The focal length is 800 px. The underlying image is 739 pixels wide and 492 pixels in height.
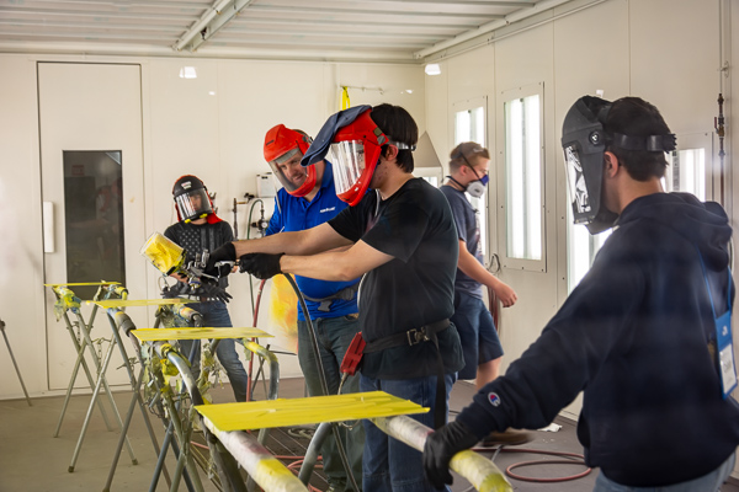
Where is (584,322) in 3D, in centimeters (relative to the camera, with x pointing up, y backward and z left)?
(-14, -148, -40)

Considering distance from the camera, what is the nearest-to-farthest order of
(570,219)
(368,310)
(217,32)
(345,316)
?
(368,310) < (345,316) < (570,219) < (217,32)

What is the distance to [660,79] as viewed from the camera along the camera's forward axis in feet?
14.5

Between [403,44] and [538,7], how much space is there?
1837 mm

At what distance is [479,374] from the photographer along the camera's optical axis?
4707mm

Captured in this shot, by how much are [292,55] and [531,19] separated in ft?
7.67

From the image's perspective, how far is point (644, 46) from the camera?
14.9 feet

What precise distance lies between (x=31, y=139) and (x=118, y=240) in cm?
107

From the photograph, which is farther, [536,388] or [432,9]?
[432,9]

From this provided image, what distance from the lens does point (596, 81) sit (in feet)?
16.3

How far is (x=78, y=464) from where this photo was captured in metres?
4.77

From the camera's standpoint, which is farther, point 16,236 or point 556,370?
point 16,236

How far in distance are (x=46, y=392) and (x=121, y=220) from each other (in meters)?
1.57

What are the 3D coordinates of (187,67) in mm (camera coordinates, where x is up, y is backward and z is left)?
(1538, -6871, 1559)

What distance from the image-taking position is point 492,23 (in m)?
5.98

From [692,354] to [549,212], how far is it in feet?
13.0

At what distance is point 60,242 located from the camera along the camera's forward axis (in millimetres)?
6668

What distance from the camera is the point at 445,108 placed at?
23.1 feet

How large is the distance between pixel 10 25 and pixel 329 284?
382 centimetres

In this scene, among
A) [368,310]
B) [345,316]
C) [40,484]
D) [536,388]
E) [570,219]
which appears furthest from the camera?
[570,219]

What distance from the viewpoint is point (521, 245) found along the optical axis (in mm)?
5910

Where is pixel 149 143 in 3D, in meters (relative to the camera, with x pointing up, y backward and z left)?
(0.87, -6.80, 1.87)

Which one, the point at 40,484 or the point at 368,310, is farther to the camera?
the point at 40,484
